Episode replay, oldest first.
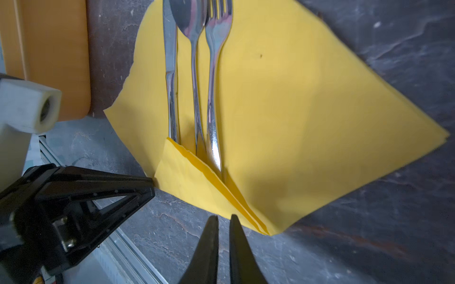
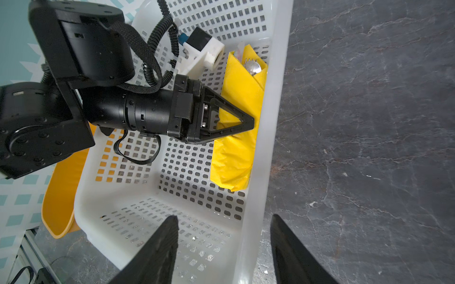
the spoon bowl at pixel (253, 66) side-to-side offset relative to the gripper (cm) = 5 right
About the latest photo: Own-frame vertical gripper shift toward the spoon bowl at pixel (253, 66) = up
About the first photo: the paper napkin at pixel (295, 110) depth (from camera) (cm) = 9
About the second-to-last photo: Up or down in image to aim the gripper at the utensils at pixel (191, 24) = up
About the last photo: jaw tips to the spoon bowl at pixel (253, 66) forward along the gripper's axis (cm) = 20
